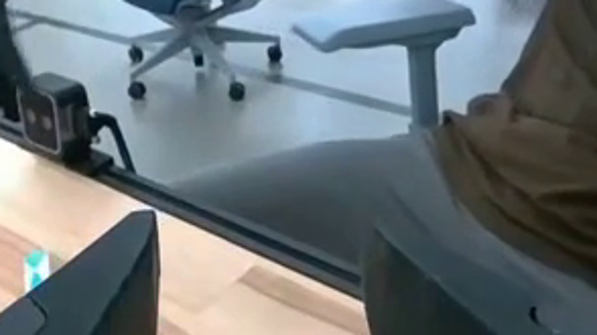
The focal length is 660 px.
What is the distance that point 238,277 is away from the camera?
1.085 feet

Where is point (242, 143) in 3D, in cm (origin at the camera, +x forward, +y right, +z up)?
(214.7, -18.8, 8.1)

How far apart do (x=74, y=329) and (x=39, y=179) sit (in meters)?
0.396

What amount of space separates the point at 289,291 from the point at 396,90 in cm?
220.5

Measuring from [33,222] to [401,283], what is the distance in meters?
0.346

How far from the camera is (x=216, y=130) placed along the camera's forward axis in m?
2.213

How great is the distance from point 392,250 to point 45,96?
0.374m

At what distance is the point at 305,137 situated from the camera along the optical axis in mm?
2184

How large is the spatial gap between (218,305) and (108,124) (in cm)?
19.5

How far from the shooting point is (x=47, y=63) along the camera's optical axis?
2736 mm

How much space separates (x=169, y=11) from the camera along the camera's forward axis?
7.546 feet

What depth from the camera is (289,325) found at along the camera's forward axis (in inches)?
11.95

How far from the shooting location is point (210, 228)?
37.4 cm

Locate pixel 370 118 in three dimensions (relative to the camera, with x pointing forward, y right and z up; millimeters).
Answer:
(2292, 235, 169)

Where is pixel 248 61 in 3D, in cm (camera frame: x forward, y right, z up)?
(271.5, -21.3, 43.9)

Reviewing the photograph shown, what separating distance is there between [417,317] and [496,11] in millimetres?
3254

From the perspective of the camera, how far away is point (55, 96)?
0.416 meters

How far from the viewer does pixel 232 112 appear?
2326 mm
